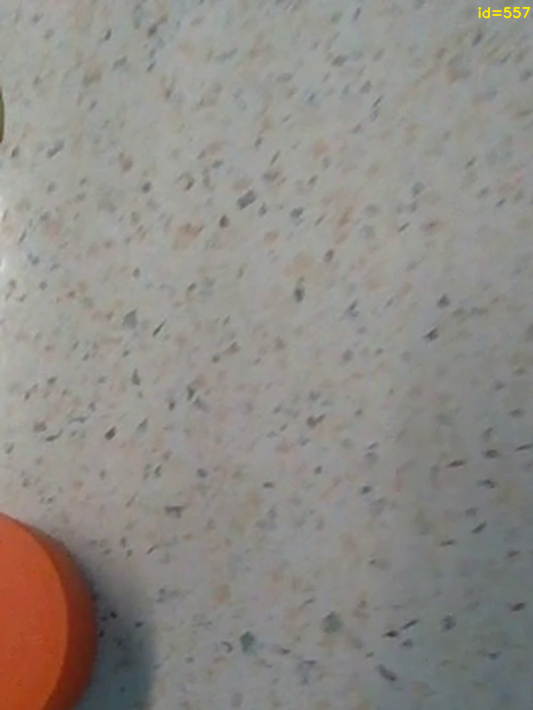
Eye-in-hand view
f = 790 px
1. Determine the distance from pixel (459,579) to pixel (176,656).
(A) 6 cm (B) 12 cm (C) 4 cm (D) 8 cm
A
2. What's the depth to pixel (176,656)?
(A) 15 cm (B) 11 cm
A
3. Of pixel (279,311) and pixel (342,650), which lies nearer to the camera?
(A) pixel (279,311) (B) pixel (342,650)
B
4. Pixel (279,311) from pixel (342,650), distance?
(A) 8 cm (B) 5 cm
A
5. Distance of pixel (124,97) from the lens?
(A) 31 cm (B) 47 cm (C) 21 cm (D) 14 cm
C
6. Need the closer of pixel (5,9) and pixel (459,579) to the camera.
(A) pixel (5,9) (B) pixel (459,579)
B
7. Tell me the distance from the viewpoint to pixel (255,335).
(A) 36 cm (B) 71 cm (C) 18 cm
C
